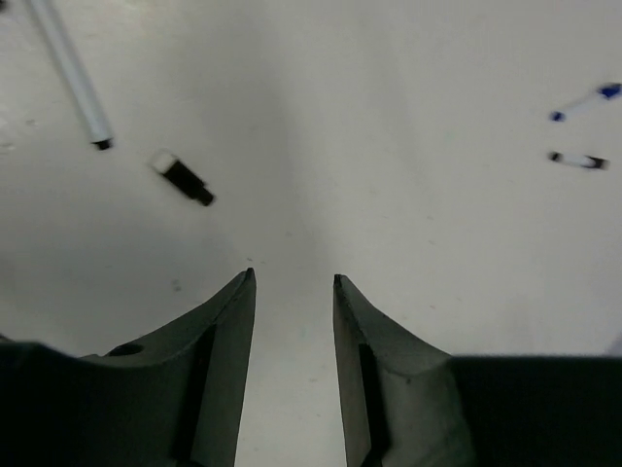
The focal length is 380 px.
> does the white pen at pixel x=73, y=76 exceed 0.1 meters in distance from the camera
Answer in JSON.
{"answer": true}
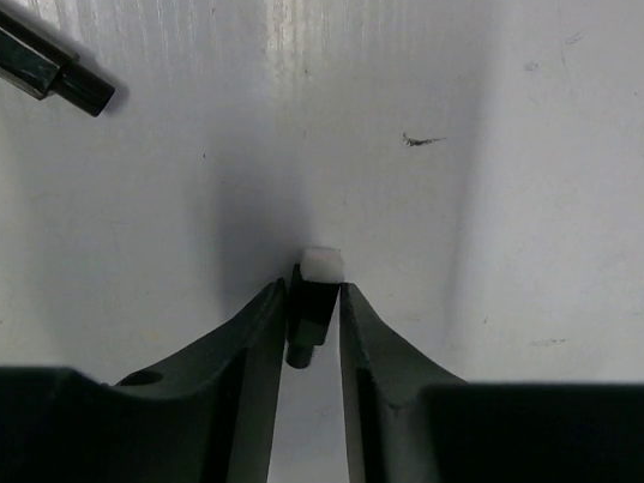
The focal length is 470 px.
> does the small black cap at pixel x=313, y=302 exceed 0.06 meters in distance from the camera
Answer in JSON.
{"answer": true}
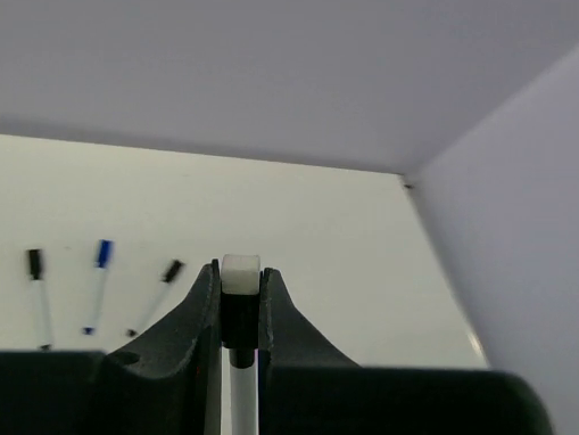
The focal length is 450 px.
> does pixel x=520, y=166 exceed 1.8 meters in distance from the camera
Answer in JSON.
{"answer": false}
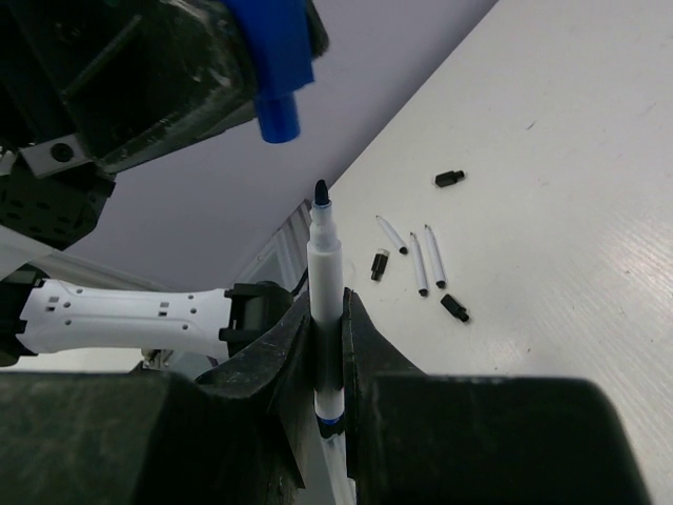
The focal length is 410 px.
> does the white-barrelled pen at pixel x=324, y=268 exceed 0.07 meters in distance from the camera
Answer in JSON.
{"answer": true}
